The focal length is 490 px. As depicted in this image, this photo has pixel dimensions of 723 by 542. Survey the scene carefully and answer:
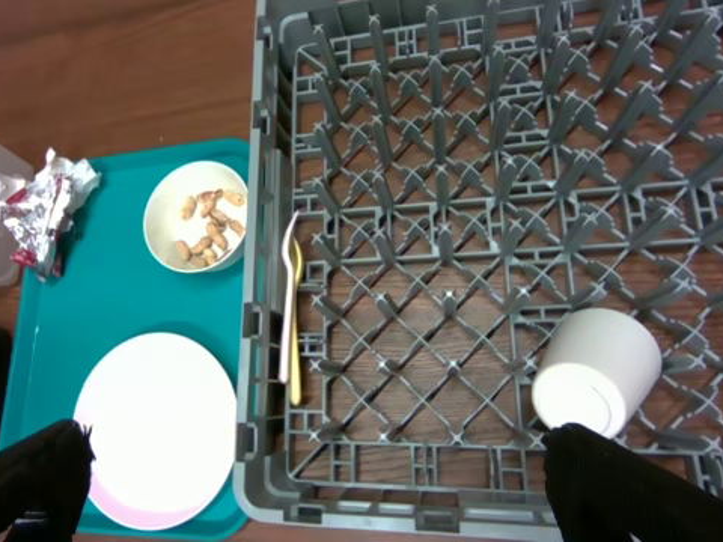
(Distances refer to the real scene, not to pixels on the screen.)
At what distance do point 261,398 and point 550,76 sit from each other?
391mm

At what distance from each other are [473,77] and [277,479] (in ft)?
1.416

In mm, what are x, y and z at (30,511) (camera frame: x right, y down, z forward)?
(-53, 39, 74)

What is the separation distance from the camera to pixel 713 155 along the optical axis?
1.353 ft

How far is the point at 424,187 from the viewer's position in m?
0.481

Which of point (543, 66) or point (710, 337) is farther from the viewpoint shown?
point (543, 66)

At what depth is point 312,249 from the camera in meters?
0.494

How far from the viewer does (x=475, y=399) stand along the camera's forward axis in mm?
438

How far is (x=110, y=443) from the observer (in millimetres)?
482

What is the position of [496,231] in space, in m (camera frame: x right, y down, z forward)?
(0.124, -0.037, 0.467)

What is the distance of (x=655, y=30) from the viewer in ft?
1.575

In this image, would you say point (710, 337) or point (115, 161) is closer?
point (710, 337)

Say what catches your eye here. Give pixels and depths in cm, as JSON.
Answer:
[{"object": "white cup", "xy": [598, 374], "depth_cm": 31.9}]

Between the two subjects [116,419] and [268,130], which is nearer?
[268,130]

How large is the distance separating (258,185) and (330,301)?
0.395ft

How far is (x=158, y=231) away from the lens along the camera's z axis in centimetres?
50.8

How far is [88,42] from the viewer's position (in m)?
0.641

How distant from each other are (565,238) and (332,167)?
229mm
